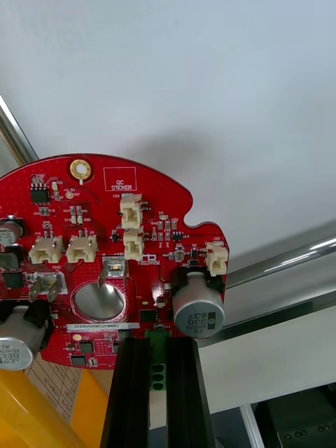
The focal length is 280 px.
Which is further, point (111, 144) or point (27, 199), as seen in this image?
point (111, 144)

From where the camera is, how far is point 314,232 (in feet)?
0.54

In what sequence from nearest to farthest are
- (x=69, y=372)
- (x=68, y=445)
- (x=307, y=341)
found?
(x=68, y=445), (x=69, y=372), (x=307, y=341)

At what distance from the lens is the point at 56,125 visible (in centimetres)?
13.7

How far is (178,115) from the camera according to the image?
0.448 feet

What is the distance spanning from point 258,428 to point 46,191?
584 mm

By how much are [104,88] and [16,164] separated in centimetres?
6.1

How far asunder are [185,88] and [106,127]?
1.70 inches

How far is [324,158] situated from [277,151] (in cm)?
2.8

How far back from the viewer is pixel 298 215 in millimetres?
161

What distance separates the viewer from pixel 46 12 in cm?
11.7

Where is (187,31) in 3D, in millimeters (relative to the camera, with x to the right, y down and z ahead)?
(12, -83, 122)

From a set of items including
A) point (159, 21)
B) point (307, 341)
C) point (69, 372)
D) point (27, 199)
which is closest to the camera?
point (27, 199)

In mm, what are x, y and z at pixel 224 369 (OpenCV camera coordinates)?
(51, 124, 222)

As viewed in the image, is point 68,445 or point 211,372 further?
point 211,372

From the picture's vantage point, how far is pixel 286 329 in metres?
0.20

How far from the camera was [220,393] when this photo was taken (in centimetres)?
23.7

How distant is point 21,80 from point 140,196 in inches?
3.62

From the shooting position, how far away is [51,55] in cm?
12.4

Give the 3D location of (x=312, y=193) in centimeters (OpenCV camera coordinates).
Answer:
(8.6, -1.3, 15.6)

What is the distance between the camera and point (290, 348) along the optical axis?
8.42 inches

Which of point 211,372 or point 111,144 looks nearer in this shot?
point 111,144
